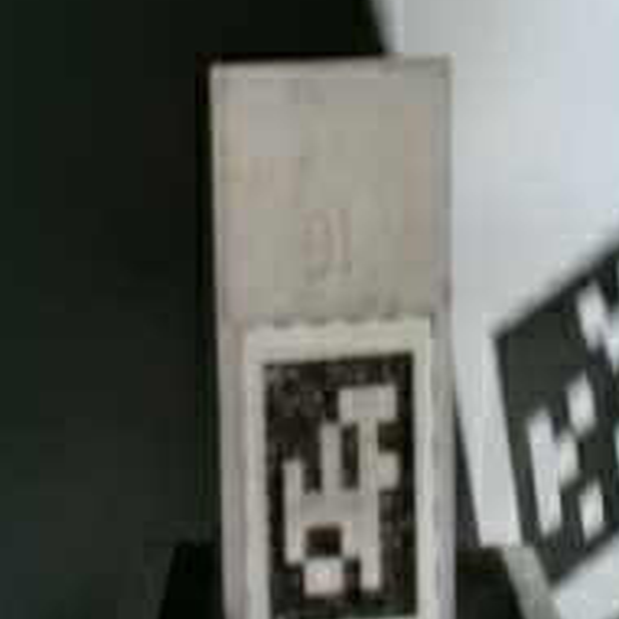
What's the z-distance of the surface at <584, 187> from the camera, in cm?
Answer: 12.9 centimetres
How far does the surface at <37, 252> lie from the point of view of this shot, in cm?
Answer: 10.6 centimetres
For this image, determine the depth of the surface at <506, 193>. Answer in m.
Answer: 0.125 metres
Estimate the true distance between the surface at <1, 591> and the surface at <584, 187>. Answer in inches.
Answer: 5.8 inches
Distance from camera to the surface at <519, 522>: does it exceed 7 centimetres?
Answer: Yes
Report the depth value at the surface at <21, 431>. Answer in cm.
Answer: 11.1 centimetres
